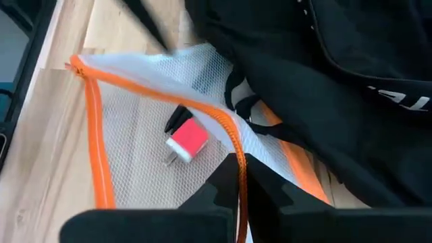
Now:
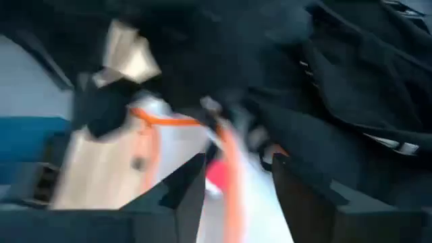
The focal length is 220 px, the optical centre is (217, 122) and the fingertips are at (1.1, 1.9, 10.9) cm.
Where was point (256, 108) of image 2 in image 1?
[235, 54]
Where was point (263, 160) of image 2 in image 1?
[251, 122]
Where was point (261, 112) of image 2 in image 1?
[242, 60]
